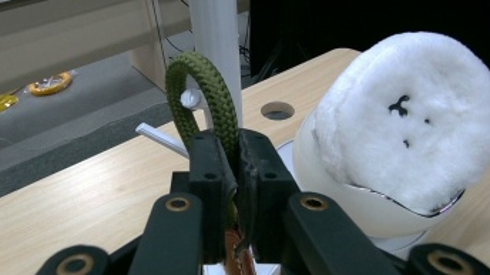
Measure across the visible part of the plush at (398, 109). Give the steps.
Physical span ≈ 13.0 cm
Endpoints: (353, 61), (470, 185)
Span in pixels = √((470 - 353)² + (185 - 61)²) = 170 px
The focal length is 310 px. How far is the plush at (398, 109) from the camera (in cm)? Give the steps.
Distance from the camera = focal length × physical span / span in pixels = 310 × 13.0 / 170 = 23.7 cm
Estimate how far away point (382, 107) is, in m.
0.23
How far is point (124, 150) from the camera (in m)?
0.43
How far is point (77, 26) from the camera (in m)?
1.39
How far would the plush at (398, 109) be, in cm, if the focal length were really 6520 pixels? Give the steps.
Distance from the camera = focal length × physical span / span in pixels = 6520 × 13.0 / 170 = 498.6 cm
